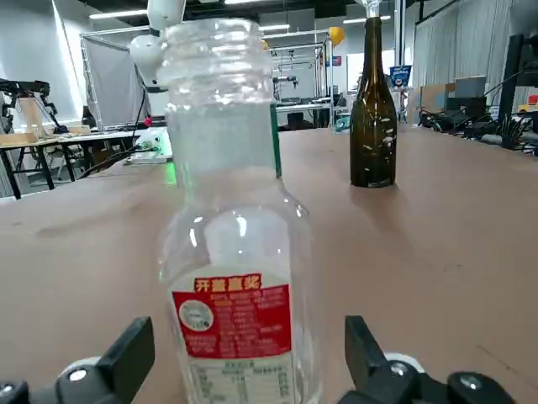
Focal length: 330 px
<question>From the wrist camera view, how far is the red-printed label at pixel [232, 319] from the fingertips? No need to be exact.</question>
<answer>about 5 cm</answer>
